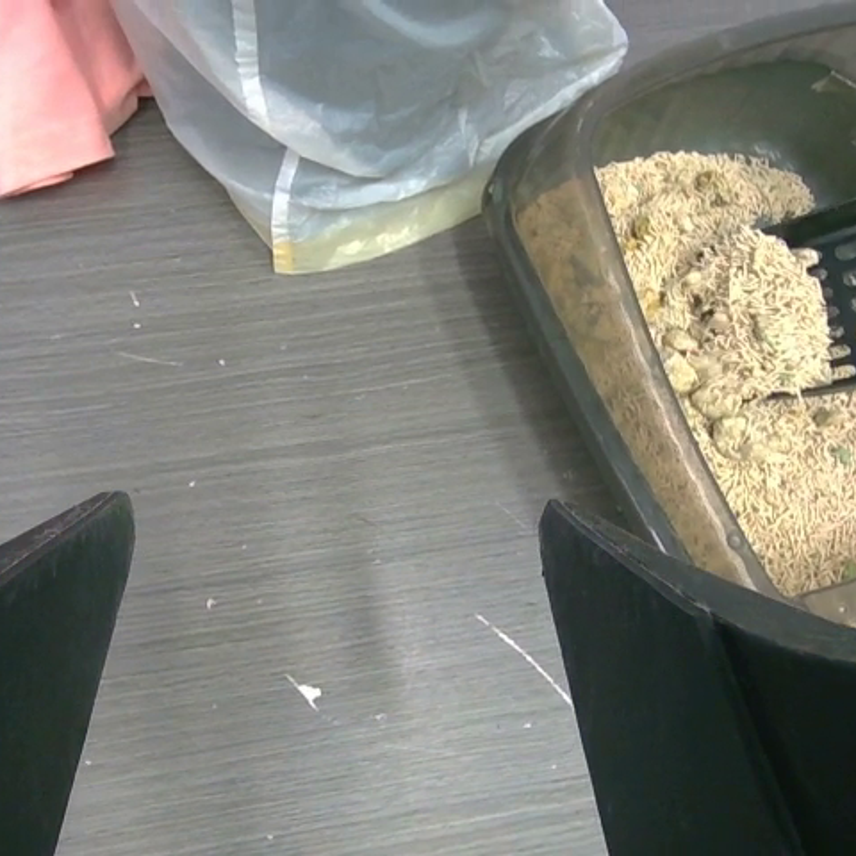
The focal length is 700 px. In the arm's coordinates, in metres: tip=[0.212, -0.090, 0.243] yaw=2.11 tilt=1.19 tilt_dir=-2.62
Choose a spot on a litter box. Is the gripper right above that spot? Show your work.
Litter box: pixel (805, 90)
Going straight down, the gripper lands at: (319, 595)
Gap right in the picture ≈ 0.281 m
Gap up in the picture ≈ 0.291 m
Picture right, in the arm's axes = (cos(yaw), sin(yaw)) = (cos(2.11), sin(2.11)) = (-0.513, 0.858)
Picture up, in the arm's axes = (-sin(yaw), cos(yaw)) = (-0.858, -0.513)
Move = gap right × picture right + gap up × picture up = 0.281 × (-0.513, 0.858) + 0.291 × (-0.858, -0.513) = (-0.394, 0.092) m
New position = tip + move = (0.212, -0.090) + (-0.394, 0.092) = (-0.182, 0.002) m
Length of the move = √((-0.394)² + 0.092²) = 0.405 m
Lined up (within 0.02 m)? 0.405 ≥ 0.02, so no
